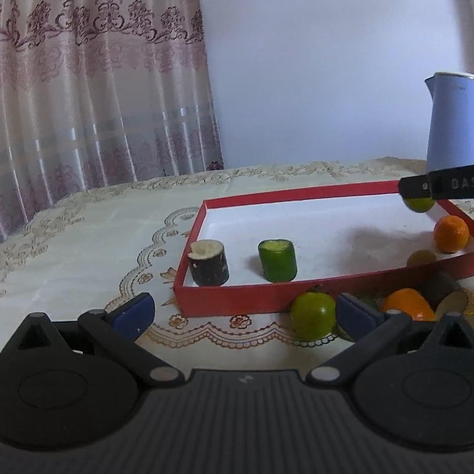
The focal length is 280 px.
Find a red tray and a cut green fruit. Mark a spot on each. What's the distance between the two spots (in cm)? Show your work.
Red tray: at (225, 300), depth ≈ 20.8 cm
Cut green fruit: at (276, 253), depth ≈ 23.4 cm
Difference in the image plane ≈ 5.4 cm
Depth difference = 23.4 − 20.8 = 2.6 cm
Distance = √(difference in the image plane² + depth difference²) = √(5.4² + 2.6²) = 6.0 cm
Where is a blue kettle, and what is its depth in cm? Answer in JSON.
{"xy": [460, 130], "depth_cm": 37.0}
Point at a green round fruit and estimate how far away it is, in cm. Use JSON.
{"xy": [313, 310], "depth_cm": 17.9}
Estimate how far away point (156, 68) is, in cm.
98.5
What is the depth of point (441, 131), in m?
0.406
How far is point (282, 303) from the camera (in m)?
0.208
